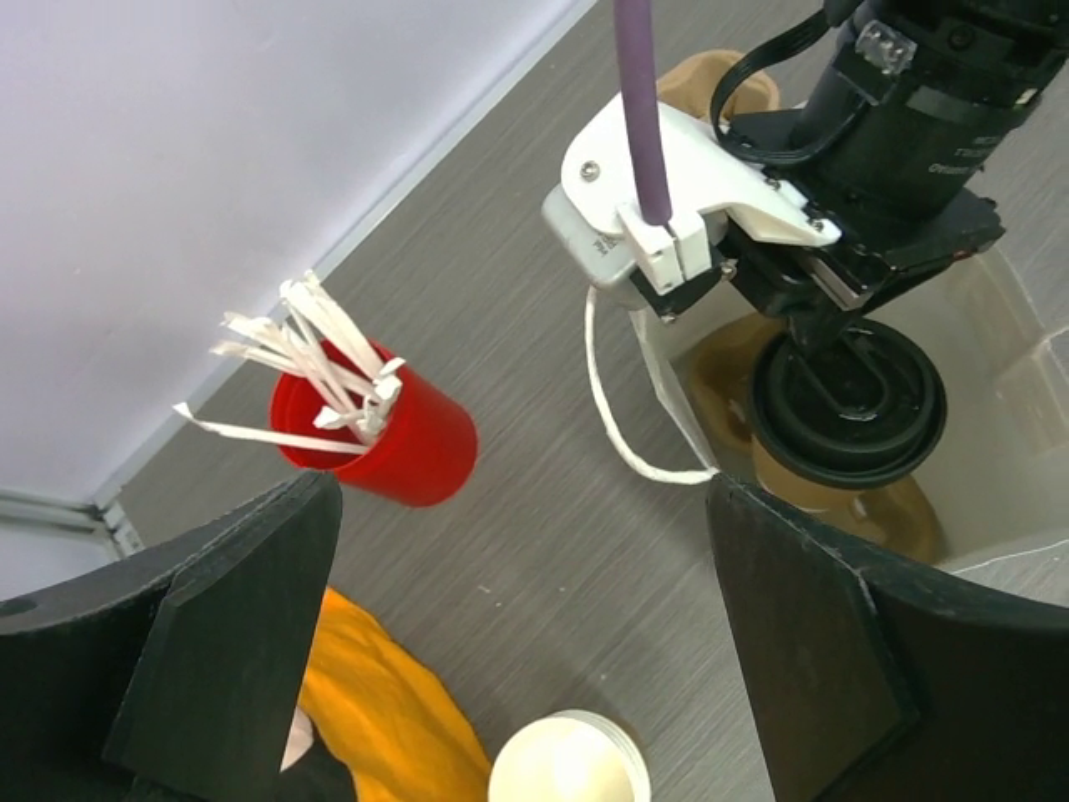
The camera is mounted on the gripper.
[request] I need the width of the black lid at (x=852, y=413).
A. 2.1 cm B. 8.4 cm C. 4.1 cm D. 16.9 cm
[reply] B
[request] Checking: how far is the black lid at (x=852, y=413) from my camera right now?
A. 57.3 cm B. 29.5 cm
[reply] B
